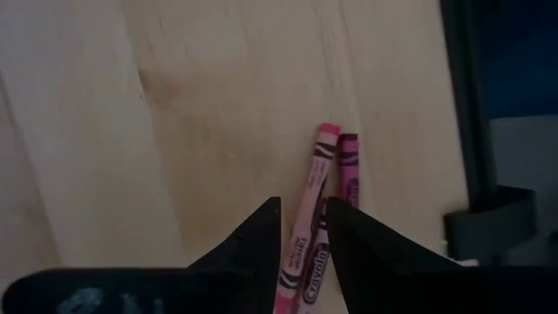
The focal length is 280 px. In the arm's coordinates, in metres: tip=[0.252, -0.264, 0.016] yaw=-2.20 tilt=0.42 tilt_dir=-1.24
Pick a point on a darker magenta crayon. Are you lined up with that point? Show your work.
Darker magenta crayon: pixel (349, 166)
Spot straight below the gripper: (290, 200)
Error right in the picture ≈ 0.026 m
Error up in the picture ≈ 0.015 m
Picture right, in the arm's axes = (cos(yaw), sin(yaw)) = (cos(-2.20), sin(-2.20)) = (-0.589, -0.808)
Picture up, in the arm's axes = (-sin(yaw), cos(yaw)) = (0.808, -0.589)
Move = error right × picture right + error up × picture up = 0.026 × (-0.589, -0.808) + 0.015 × (0.808, -0.589) = (-0.003, -0.030) m
Goal = tip + move = (0.252, -0.264) + (-0.003, -0.030) = (0.249, -0.294) m
Length of the move = √((-0.003)² + (-0.030)²) = 0.030 m
Lined up (within 0.02 m)? 0.030 ≥ 0.02, so no
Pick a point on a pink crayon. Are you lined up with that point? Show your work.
Pink crayon: pixel (307, 228)
Spot straight below the gripper: (290, 200)
Error right in the picture ≈ 0.006 m
Error up in the picture ≈ -0.012 m
Picture right, in the arm's axes = (cos(yaw), sin(yaw)) = (cos(-2.20), sin(-2.20)) = (-0.589, -0.808)
Picture up, in the arm's axes = (-sin(yaw), cos(yaw)) = (0.808, -0.589)
Move = error right × picture right + error up × picture up = 0.006 × (-0.589, -0.808) + (-0.012) × (0.808, -0.589) = (-0.013, 0.002) m
Goal = tip + move = (0.252, -0.264) + (-0.013, 0.002) = (0.239, -0.262) m
Length of the move = √((-0.013)² + 0.002²) = 0.013 m
Lined up (within 0.02 m)? 0.013 < 0.02, so yes
